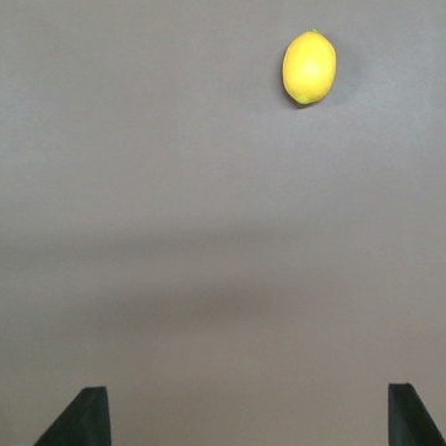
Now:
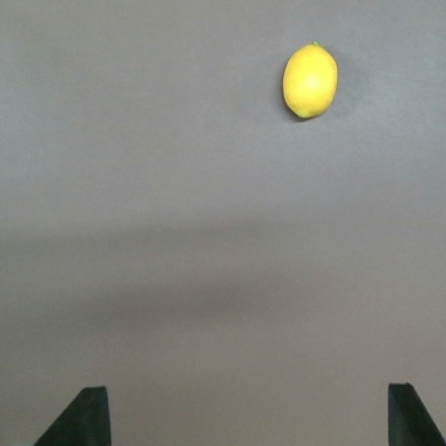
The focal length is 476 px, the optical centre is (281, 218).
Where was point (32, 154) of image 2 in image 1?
[35, 143]
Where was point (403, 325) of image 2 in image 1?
[403, 310]
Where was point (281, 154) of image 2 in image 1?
[281, 141]
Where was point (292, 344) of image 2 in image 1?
[293, 330]
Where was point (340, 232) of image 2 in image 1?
[339, 217]
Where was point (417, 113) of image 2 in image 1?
[415, 99]
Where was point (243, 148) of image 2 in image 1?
[243, 135]
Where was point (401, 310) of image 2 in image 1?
[400, 295]
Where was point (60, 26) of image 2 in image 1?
[63, 15]
